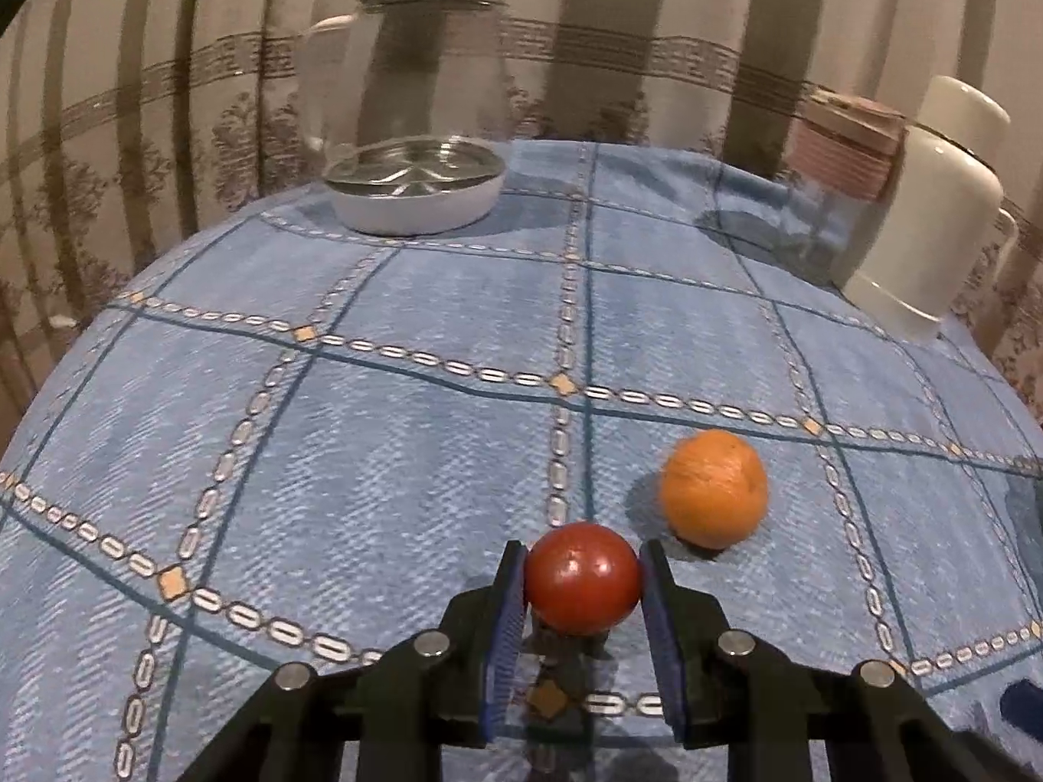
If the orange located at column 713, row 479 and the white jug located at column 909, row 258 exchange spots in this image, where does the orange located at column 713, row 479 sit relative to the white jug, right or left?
Right
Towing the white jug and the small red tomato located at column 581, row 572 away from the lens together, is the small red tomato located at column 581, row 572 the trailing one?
Yes
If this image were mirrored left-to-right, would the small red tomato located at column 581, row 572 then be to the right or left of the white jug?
Right
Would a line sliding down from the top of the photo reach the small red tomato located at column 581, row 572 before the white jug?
No
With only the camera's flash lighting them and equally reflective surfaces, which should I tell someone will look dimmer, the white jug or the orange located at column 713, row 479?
The white jug
